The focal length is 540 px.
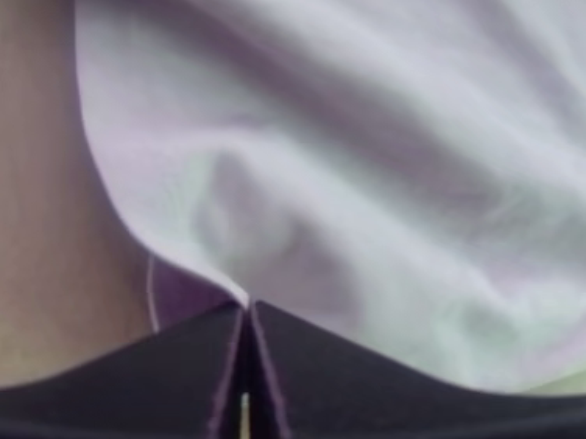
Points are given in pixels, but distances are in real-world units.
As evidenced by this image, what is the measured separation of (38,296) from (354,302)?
0.275 feet

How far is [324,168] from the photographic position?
0.147 meters

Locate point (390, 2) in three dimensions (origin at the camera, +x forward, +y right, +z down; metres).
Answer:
(0.169, 0.034, -0.072)

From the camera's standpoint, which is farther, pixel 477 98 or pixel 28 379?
pixel 477 98

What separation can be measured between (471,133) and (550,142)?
4.6cm

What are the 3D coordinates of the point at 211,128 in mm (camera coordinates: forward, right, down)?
(135, -21, -23)

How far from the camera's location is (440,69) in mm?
167

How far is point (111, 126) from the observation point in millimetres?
131

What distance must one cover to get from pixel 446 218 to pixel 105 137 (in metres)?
0.102

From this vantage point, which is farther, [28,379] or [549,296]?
[549,296]

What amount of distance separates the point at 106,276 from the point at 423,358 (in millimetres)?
94

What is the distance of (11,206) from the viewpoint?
0.416 feet

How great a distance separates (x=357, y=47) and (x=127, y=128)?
6.9cm

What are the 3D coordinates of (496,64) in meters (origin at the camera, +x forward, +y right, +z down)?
(0.181, 0.075, -0.055)

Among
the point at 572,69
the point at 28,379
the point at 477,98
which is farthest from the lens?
the point at 572,69

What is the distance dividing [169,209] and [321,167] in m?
0.044

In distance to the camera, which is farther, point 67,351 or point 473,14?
point 473,14

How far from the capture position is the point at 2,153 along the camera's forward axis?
127mm

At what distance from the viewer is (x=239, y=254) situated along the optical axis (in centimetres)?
13.2

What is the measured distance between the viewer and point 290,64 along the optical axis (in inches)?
5.65

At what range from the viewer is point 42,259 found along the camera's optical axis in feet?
0.422

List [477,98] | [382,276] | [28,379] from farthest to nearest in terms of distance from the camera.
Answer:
1. [477,98]
2. [382,276]
3. [28,379]

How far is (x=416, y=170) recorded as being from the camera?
157 millimetres
